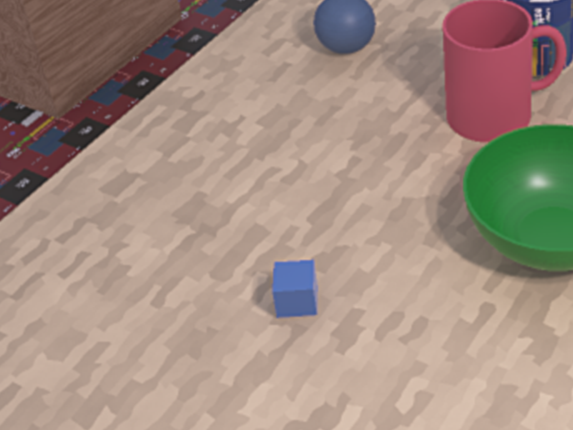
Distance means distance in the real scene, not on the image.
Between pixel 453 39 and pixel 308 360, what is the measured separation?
0.363 metres

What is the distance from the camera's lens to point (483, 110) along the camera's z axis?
117.2 cm

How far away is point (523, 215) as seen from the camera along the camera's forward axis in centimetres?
111.4

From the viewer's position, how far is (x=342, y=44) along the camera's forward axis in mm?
1293

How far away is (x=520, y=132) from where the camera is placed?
1114 millimetres

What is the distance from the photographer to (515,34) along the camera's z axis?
1.191m

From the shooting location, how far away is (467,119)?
3.900 ft

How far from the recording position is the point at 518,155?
112.4cm

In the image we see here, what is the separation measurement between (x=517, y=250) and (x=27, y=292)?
43.1 cm

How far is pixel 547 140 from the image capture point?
3.677 feet

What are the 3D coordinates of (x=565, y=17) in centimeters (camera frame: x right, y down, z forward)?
(27.8, -19.7, 121.3)

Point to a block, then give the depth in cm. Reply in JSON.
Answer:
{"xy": [295, 289], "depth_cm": 104.3}

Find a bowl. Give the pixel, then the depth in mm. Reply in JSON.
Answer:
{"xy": [557, 195], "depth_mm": 1125}

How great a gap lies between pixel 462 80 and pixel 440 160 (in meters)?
0.082

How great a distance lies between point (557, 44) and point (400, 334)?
0.341 meters

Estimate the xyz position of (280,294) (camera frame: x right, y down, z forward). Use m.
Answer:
(-0.004, 0.065, 1.047)

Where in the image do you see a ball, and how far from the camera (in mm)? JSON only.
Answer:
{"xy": [343, 22], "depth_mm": 1281}
